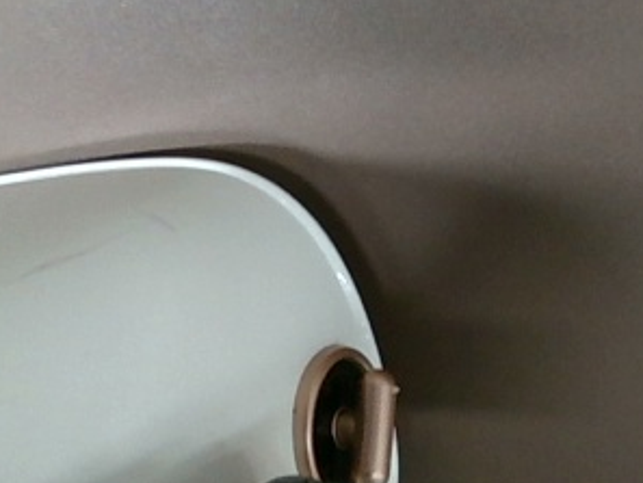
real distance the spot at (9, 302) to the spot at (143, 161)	3.3 inches
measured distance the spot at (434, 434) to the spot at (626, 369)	2.5 inches
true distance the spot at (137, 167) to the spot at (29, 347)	3.6 inches
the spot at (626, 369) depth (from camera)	8.3 inches
